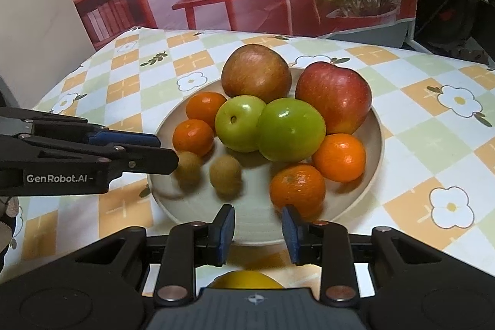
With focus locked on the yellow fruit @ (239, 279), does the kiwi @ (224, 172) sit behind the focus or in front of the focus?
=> Behind the focus.
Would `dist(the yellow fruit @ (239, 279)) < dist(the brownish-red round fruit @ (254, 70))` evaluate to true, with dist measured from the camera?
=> Yes.
